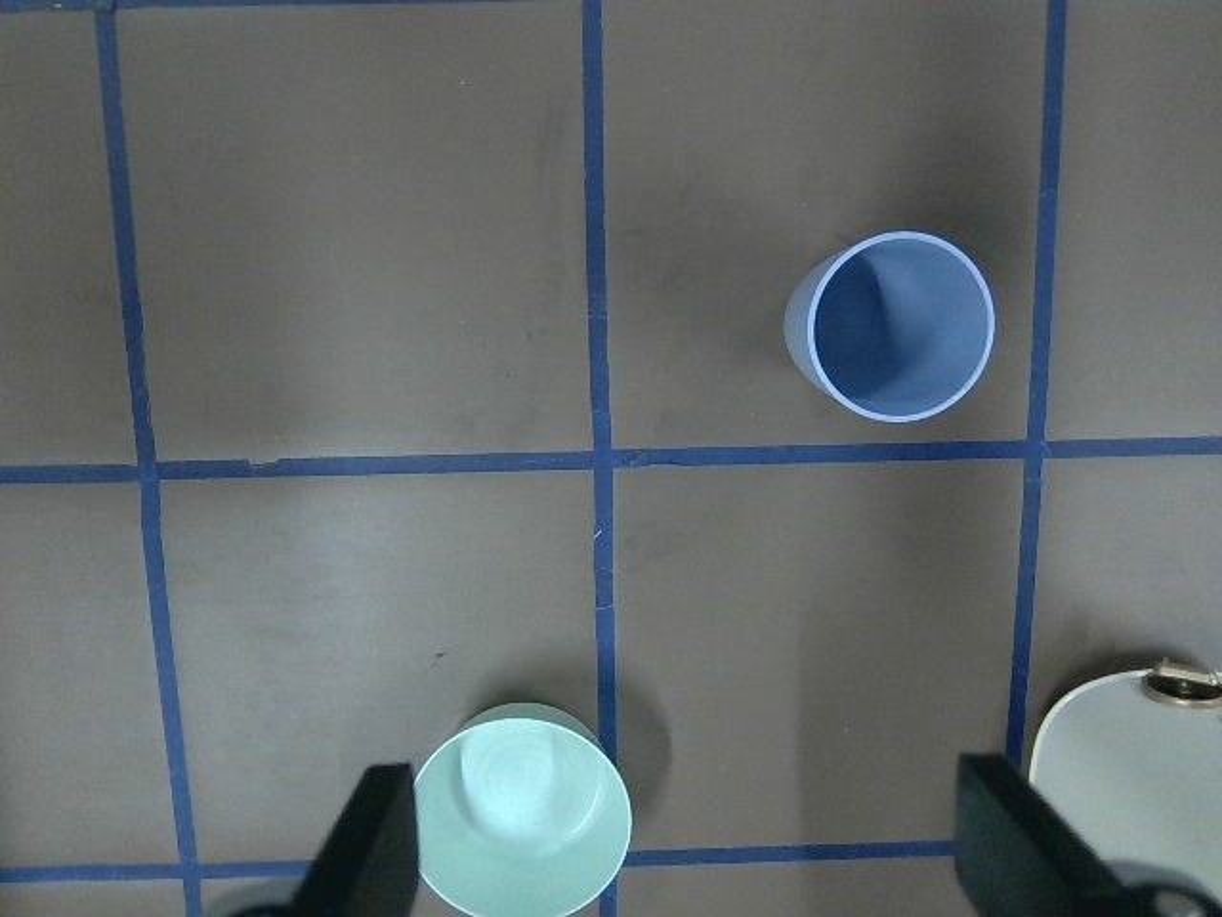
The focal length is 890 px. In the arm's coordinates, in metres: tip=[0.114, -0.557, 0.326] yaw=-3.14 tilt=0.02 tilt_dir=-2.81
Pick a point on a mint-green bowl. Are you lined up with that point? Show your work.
Mint-green bowl: pixel (524, 812)
Going straight down, the gripper lands at: (625, 502)
Offset right in the picture: about -0.061 m
Offset up in the picture: about -0.182 m
Picture right, in the arm's axes = (cos(yaw), sin(yaw)) = (cos(-3.14), sin(-3.14)) = (-1.000, -0.002)
Picture up, in the arm's axes = (-sin(yaw), cos(yaw)) = (0.002, -1.000)
Move = offset right * picture right + offset up * picture up = -0.061 * (-1.000, -0.002) + (-0.182) * (0.002, -1.000) = (0.061, 0.182) m
Goal = tip + move = (0.114, -0.557) + (0.061, 0.182) = (0.175, -0.375) m
Length of the move = sqrt(0.061^2 + 0.182^2) = 0.192 m
Lined up (within 0.02 m)? 0.192 >= 0.02, so no
